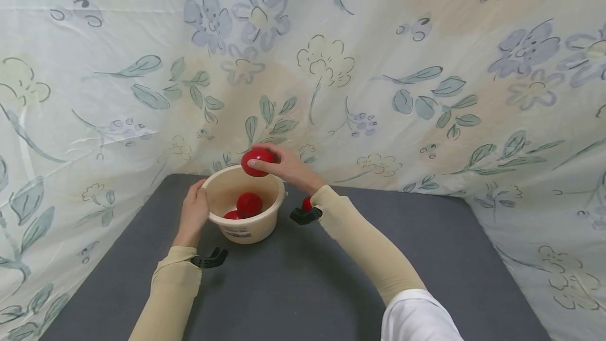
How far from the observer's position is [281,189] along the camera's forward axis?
52.0 cm

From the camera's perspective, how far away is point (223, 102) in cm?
50.2

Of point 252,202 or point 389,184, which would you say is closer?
point 252,202

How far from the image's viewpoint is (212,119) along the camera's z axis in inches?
21.10

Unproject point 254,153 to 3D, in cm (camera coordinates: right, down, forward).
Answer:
(-9.5, -3.8, 45.1)

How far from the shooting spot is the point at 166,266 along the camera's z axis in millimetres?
379

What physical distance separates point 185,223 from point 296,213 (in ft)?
0.702

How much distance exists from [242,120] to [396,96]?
1.223 ft

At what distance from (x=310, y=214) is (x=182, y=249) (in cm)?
23.8

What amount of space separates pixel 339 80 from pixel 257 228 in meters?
0.403

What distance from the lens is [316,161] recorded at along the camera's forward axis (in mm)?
664

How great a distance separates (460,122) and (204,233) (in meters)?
0.740

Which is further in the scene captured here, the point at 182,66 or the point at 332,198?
the point at 182,66

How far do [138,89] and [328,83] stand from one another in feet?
1.240

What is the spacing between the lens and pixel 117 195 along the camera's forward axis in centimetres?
53.3

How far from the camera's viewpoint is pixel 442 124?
541 millimetres

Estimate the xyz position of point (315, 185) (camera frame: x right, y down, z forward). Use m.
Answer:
(0.026, 0.031, 0.418)

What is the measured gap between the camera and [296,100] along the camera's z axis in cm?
50.7

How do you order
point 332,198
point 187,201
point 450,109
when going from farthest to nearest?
point 450,109 → point 187,201 → point 332,198

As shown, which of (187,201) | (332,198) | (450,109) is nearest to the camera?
(332,198)

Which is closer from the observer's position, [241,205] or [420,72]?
[420,72]

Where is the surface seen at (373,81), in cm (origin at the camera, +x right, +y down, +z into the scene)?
(15.4, -21.2, 47.7)

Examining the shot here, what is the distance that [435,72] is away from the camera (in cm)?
45.3
